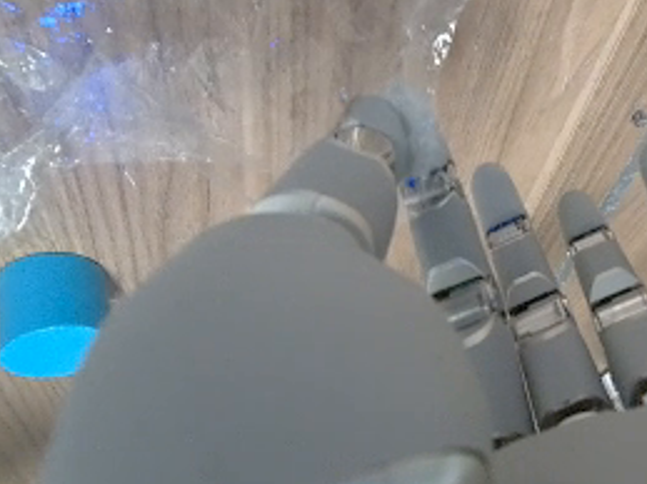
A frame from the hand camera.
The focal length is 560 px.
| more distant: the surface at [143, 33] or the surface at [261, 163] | surface at [261, 163] |
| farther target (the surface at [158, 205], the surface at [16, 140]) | surface at [158, 205] |
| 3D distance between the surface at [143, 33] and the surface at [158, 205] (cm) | 8.1 |
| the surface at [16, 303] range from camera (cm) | 27.7 |
